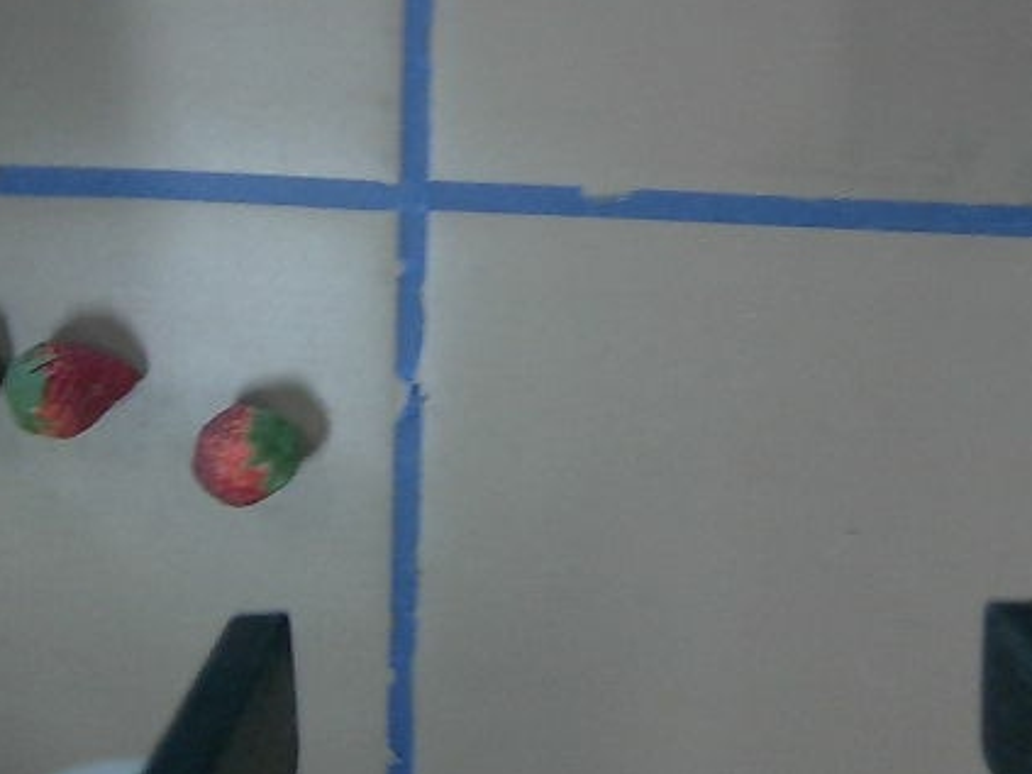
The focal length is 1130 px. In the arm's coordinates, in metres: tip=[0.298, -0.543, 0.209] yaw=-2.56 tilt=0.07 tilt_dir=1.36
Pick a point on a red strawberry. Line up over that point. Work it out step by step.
Red strawberry: pixel (62, 387)
Going straight down, the gripper lands at: (621, 305)
Gap right in the image ≈ -0.174 m
Gap up in the image ≈ -0.019 m
Image right, in the arm's axes = (cos(yaw), sin(yaw)) = (cos(-2.56), sin(-2.56)) = (-0.836, -0.549)
Image up, in the arm's axes = (-sin(yaw), cos(yaw)) = (0.549, -0.836)
Move = gap right · image right + gap up · image up = -0.174 · (-0.836, -0.549) + (-0.019) · (0.549, -0.836) = (0.135, 0.111) m
Goal = tip + move = (0.298, -0.543) + (0.135, 0.111) = (0.433, -0.432) m
Distance to move = √(0.135² + 0.111²) = 0.175 m
Lined up before moving (within 0.02 m)? 0.175 ≥ 0.02, so no
